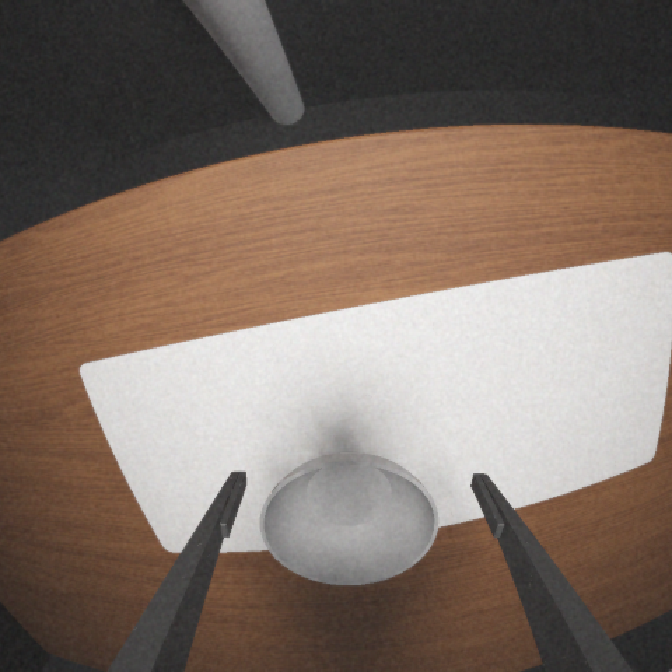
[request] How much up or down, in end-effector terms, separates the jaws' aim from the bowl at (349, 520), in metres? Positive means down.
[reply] 0.132
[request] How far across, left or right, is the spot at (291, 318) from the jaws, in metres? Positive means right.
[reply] -0.040
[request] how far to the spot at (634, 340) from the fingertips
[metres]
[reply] 0.260
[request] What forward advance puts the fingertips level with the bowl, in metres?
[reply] 0.125
